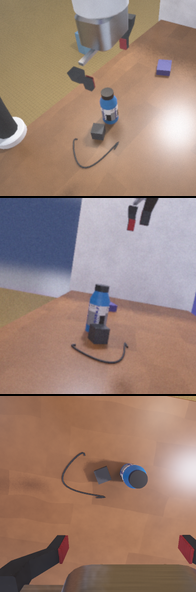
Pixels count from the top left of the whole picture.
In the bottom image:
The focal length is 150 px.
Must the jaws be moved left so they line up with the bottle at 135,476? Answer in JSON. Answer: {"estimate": false}
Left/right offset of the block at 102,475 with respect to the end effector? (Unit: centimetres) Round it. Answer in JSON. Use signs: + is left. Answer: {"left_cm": 3}
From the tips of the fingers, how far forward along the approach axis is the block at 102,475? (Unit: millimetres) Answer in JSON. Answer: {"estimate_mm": 188}
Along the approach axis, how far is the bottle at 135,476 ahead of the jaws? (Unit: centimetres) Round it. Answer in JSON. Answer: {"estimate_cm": 12}
